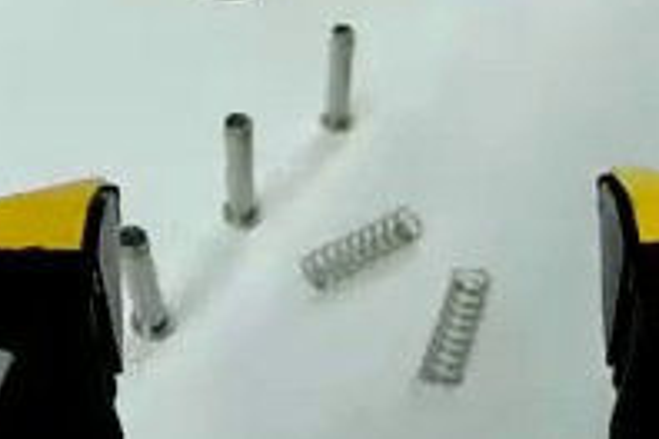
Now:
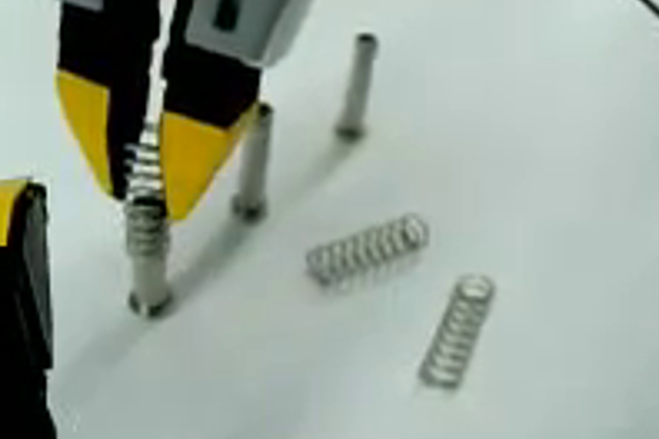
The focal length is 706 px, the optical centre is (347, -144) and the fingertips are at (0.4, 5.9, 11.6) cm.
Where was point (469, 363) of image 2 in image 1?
[468, 358]
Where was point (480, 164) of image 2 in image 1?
[472, 145]
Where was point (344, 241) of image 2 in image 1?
[337, 242]
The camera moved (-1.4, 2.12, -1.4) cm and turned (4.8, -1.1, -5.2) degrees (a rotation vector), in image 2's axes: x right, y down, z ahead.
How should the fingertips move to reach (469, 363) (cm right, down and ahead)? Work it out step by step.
In image 1: (468, 358)
Lens distortion: too large to triangulate
Depth by eye ≈ 21.4 cm
Right of the camera ≈ 4.6 cm
Down from the camera ≈ 19.3 cm
Offset = (right, down, depth) − fingertips = (4.6, 19.3, 21.4) − (0.4, 5.9, 11.6) = (4.2, 13.4, 9.8) cm
Between the fingers? no
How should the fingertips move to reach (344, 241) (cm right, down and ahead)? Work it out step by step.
In image 1: (337, 242)
Lens distortion: noticeable, but triangulation still works here
Corrected for the turn = (337, 242) rotated by (-4.8, 1.1, 5.2) degrees = (311, 320)
Shift in y = 320 − 241 = 79 px
Pixels from centre = 320 − (-144) = 464 px
Depth = (focal length × move down − pixels from centre × move ahead) / shift = (706 × 2.12 − 464 × (-1.4)) / 79 = (1496.72 − (-649.6)) / 79 = 2146.32 / 79 = 27.2 cm
Right of the camera ≈ -0.1 cm
Down from the camera ≈ 16.6 cm
Offset = (right, down, depth) − fingertips = (-0.1, 16.6, 27.2) − (0.4, 5.9, 11.6) = (-0.5, 10.7, 15.6) cm
Between the fingers? no
